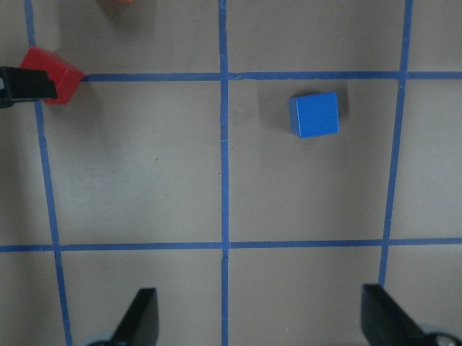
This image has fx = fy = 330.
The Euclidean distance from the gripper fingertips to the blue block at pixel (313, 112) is 292 mm.
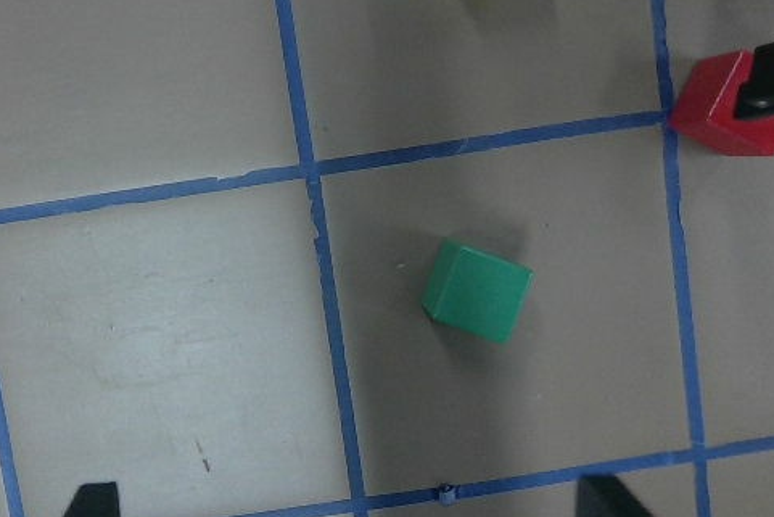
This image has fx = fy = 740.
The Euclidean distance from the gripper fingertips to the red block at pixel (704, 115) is 404 mm.
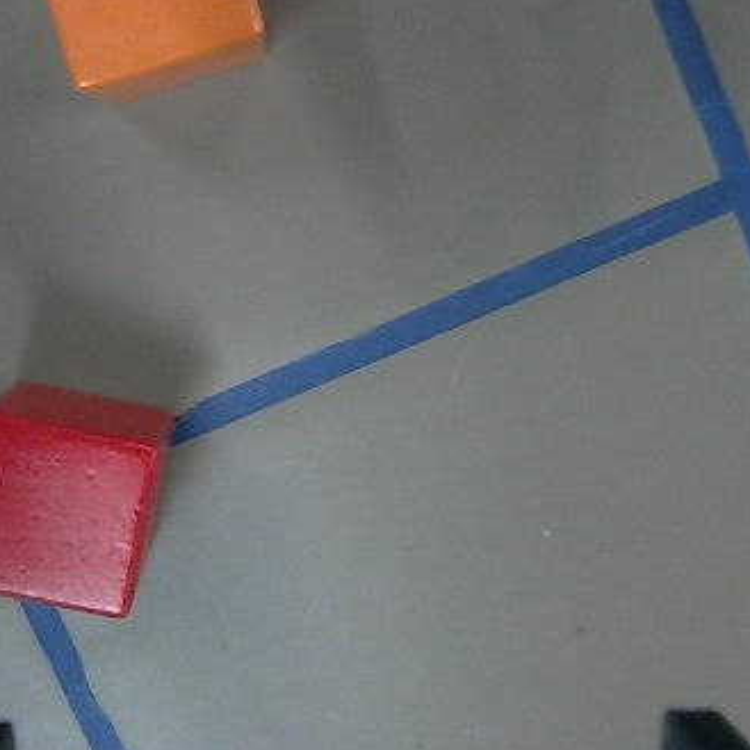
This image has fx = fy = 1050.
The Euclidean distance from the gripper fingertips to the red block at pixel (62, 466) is 136 mm.
